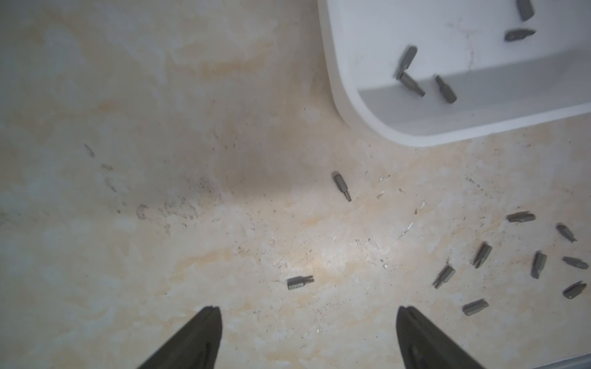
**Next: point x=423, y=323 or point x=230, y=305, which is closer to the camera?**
point x=423, y=323

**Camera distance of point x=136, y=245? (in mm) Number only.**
174

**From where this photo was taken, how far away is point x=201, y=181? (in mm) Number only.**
170

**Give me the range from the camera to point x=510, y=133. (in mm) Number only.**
186

